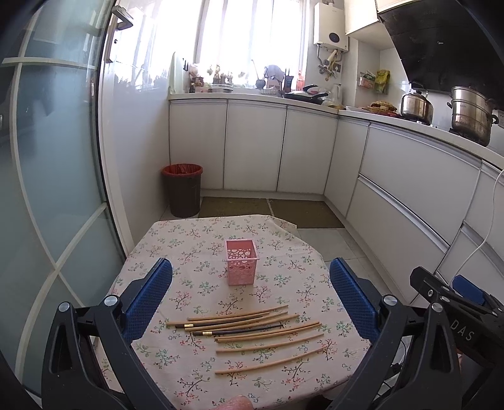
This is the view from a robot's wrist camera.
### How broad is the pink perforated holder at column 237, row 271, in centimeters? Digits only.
6.9

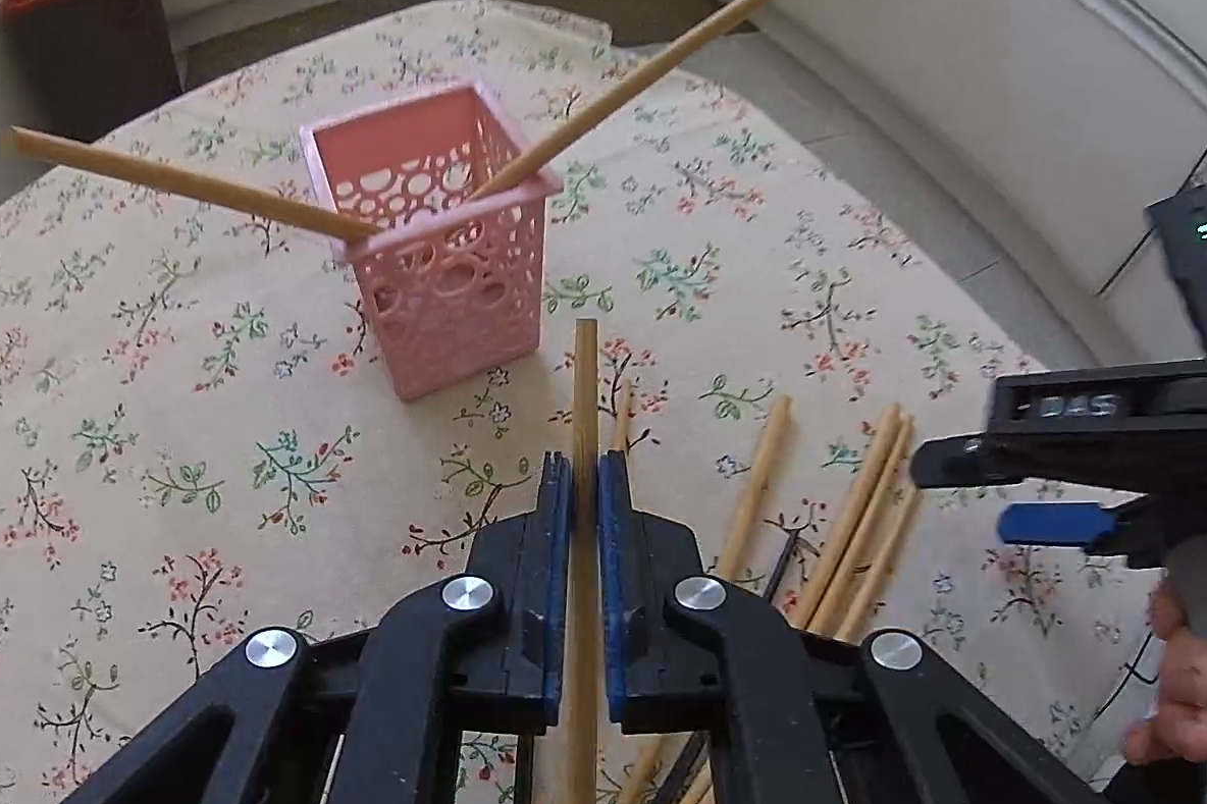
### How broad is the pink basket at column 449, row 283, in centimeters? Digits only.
7.2

